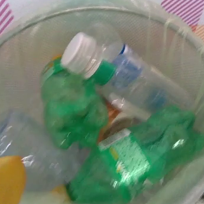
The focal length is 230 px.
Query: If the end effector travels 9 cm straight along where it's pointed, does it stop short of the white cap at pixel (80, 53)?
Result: yep
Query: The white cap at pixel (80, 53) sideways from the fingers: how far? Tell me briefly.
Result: Estimate: 4.5 cm left.
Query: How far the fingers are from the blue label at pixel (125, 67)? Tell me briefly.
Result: 17.2 cm.
